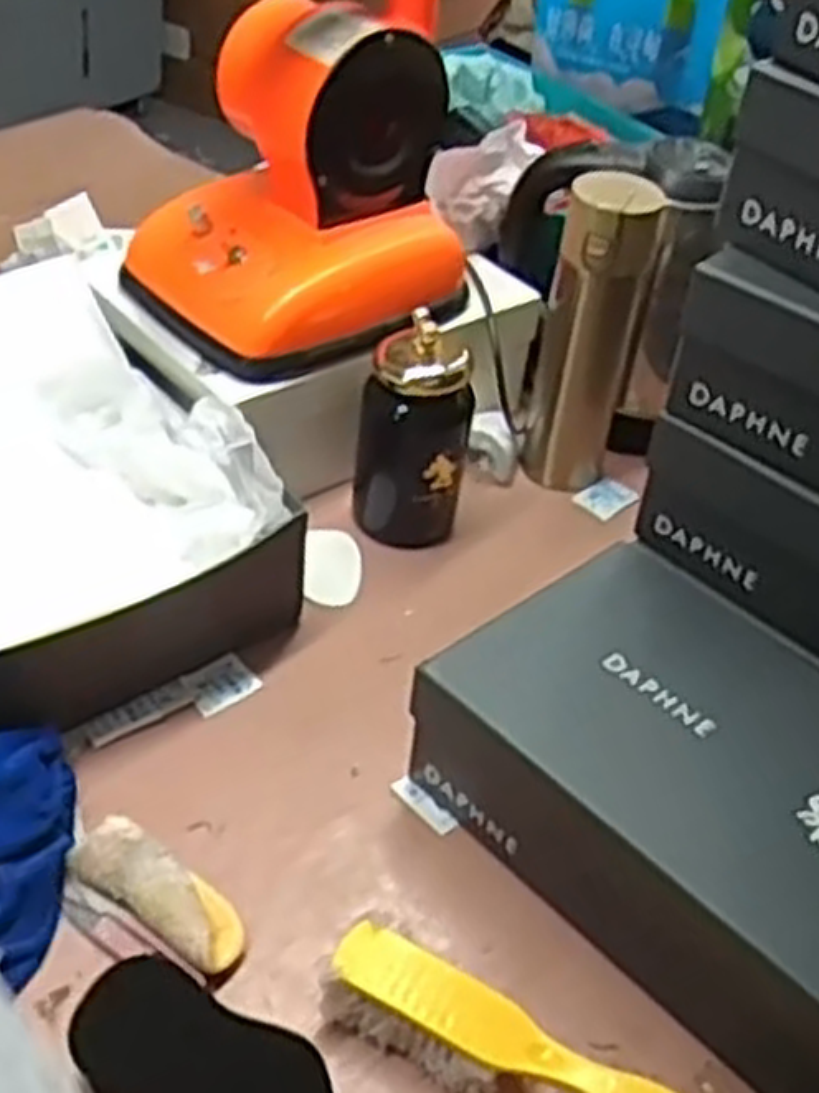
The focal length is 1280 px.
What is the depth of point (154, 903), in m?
0.670
